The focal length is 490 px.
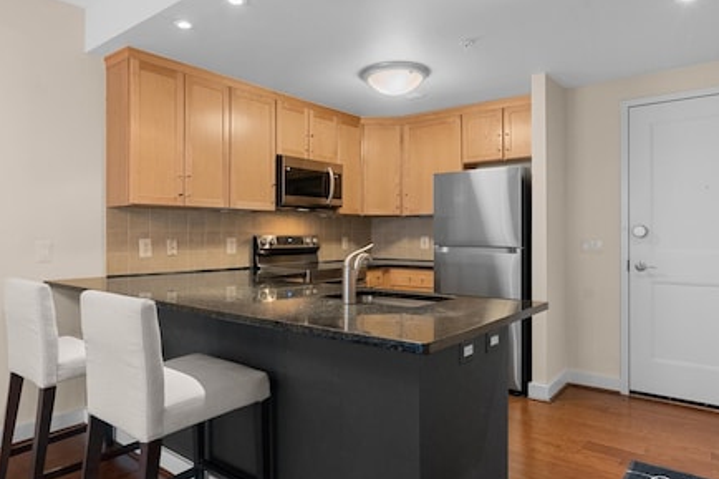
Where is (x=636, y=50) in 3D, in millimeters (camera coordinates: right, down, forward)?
(1756, -1200, 3214)

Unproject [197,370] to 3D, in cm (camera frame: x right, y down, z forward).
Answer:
(-64, 51, 190)

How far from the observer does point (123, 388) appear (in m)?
1.59

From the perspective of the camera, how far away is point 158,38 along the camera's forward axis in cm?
285

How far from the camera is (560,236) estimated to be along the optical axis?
395 centimetres

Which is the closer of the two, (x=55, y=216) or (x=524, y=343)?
(x=55, y=216)

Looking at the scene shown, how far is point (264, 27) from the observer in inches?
107

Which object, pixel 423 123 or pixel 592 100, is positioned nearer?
pixel 592 100

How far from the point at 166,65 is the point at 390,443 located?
2.76 m

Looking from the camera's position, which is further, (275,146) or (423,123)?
(423,123)

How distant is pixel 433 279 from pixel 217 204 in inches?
81.6

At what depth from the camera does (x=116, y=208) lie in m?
3.22

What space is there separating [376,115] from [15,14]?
3.02 meters

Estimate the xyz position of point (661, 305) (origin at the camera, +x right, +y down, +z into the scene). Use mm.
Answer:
(2191, 482, 3674)

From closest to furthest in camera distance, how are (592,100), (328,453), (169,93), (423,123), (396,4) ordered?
(328,453)
(396,4)
(169,93)
(592,100)
(423,123)

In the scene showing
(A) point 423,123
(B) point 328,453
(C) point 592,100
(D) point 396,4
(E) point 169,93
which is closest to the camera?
(B) point 328,453

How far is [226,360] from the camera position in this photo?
211 centimetres

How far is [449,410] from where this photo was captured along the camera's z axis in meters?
1.72

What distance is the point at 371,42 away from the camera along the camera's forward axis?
299cm

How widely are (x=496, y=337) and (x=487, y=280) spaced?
6.18 feet

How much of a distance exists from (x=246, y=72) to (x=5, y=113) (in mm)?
1500

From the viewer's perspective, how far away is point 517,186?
3.72 metres

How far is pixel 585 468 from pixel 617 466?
174 mm
